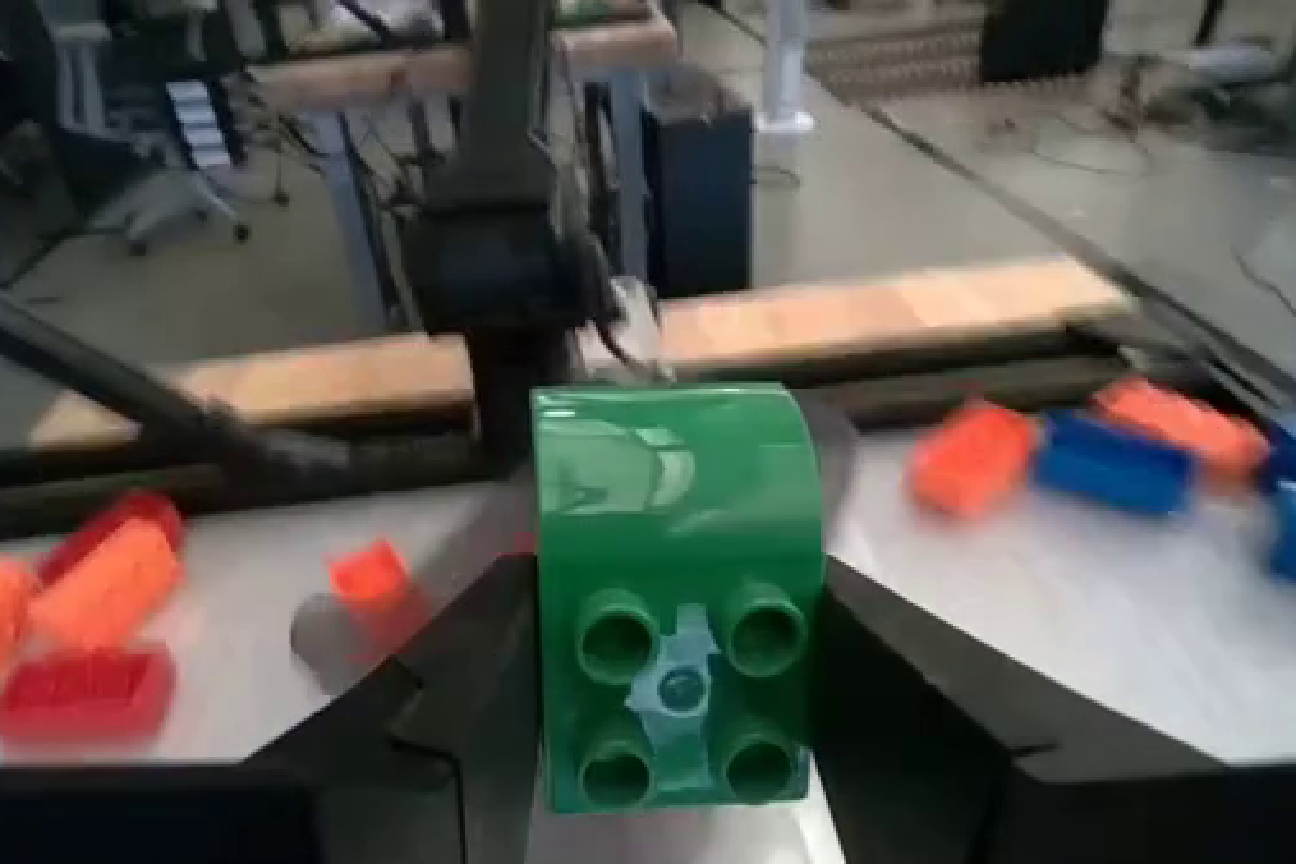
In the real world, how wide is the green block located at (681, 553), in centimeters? about 3.1 cm
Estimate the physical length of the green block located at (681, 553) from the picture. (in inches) about 1.9 in
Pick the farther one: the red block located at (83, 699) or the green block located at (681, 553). the red block
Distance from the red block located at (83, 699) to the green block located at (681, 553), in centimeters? about 33.2 cm
